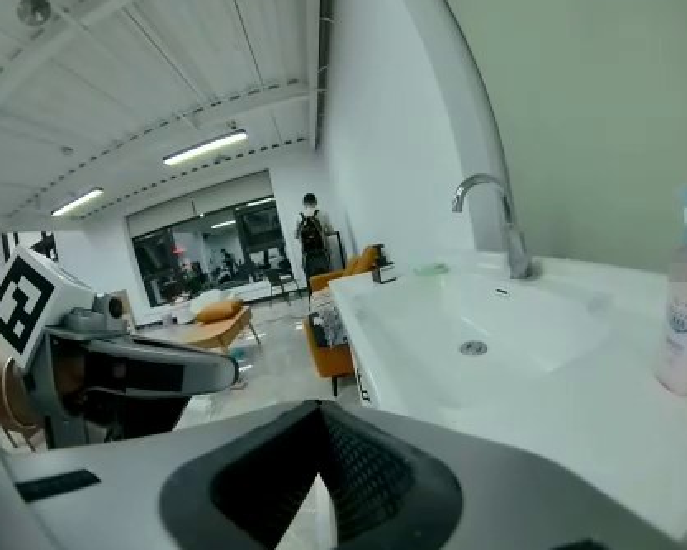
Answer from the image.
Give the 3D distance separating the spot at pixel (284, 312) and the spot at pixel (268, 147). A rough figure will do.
2.9 m.
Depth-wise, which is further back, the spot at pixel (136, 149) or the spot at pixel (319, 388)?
The spot at pixel (136, 149).
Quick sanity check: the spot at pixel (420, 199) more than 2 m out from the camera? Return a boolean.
False
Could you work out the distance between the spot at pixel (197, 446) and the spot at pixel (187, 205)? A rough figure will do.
5.0 m.
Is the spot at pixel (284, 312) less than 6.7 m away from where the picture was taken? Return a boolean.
True
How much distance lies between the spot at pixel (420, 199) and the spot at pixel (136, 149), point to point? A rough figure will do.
3.5 m.
